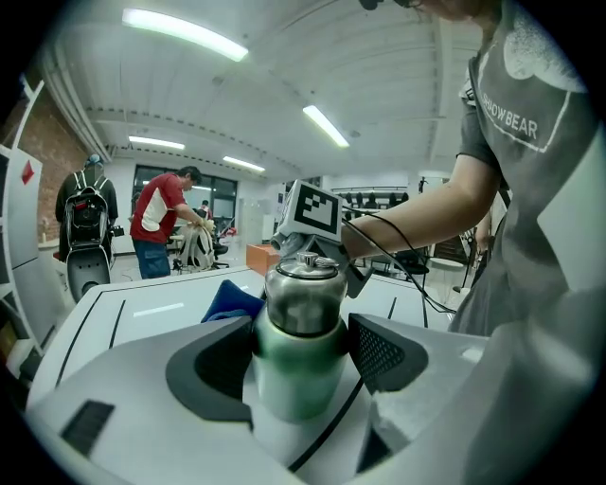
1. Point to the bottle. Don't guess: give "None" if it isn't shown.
(302, 303)
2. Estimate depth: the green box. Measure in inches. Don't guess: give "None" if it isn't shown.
None
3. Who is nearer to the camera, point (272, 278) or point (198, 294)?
Point (272, 278).
